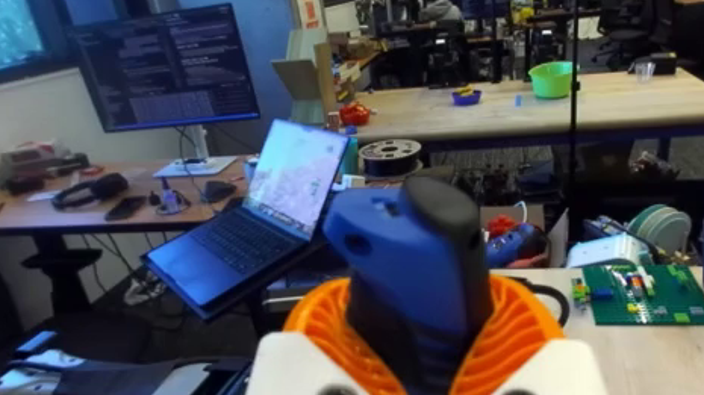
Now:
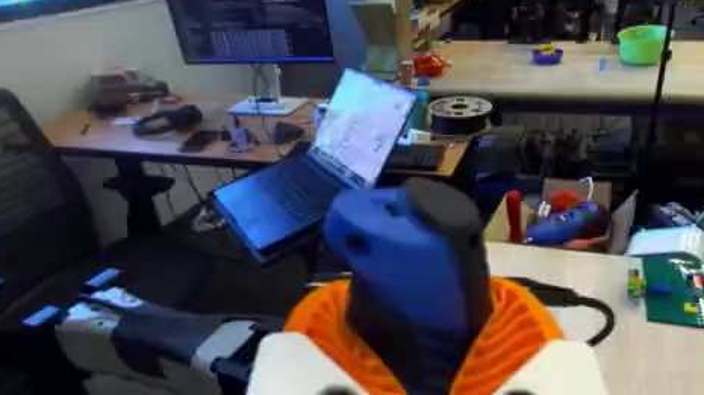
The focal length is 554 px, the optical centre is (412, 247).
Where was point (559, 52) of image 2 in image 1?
[477, 92]
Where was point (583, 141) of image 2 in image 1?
[510, 175]
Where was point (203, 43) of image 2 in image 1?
[123, 110]
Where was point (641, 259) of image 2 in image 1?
[581, 269]
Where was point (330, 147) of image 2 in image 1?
[265, 198]
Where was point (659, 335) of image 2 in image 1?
[608, 336]
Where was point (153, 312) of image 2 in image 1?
[96, 368]
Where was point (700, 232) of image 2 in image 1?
[631, 239]
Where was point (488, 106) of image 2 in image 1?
[417, 146]
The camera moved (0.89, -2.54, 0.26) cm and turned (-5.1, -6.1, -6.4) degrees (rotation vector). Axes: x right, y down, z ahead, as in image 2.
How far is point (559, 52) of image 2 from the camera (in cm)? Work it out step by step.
Same point in image 1: (477, 92)
Lens distortion: small
With the camera's turn undone = (477, 92) rotated by (5.1, 6.1, 6.4) degrees = (561, 46)
Disparity in y = 46 − 52 = -6 px, too small to triangulate
Depth ≈ 226.7 cm
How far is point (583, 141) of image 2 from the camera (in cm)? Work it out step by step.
Same point in image 1: (510, 175)
Lens distortion: small
With the camera's turn undone = (510, 175) rotated by (5.1, 6.1, 6.4) degrees = (585, 137)
Disparity in y = 137 − 141 = -4 px, too small to triangulate
Depth ≈ 262.8 cm
